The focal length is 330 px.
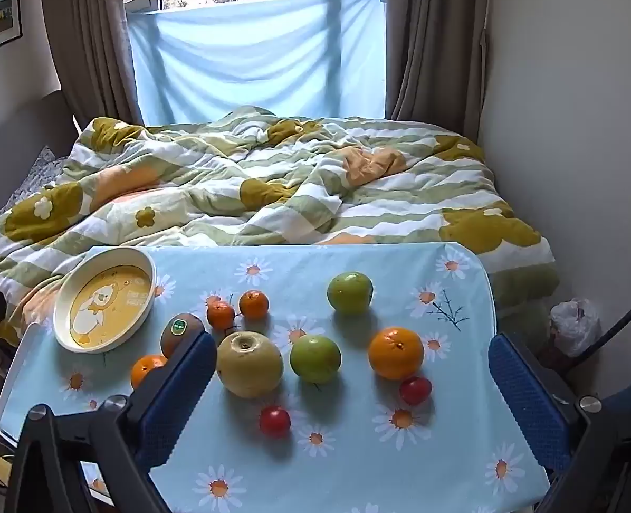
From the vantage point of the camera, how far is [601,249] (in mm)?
563

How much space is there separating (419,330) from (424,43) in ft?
4.172

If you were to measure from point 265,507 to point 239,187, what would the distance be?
2.595 ft

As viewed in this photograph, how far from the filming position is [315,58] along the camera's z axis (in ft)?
4.457

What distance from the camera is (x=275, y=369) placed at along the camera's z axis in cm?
31.4

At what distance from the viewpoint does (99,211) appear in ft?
2.813

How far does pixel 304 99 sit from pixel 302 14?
445mm

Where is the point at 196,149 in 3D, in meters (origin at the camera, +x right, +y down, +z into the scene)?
(-0.427, -0.367, 1.041)

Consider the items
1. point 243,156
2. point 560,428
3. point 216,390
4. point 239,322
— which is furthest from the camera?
point 243,156

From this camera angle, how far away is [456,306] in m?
0.396

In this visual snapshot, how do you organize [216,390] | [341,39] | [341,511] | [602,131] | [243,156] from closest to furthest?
[341,511], [216,390], [602,131], [243,156], [341,39]

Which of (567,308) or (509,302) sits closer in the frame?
(509,302)

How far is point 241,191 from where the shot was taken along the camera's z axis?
87.6 centimetres

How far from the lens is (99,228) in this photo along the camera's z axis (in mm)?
821

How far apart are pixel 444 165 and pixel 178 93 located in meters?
1.388

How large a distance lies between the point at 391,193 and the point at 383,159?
14.1cm

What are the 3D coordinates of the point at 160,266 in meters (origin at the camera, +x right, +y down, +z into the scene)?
(-0.253, 0.018, 0.487)

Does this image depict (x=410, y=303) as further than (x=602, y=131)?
No

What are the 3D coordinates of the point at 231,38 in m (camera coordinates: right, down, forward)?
(-0.439, -1.048, 1.283)

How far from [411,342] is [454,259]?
0.197 metres

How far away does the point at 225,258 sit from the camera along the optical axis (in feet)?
1.609

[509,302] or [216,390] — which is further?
[509,302]

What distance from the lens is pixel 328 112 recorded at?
5.052 ft
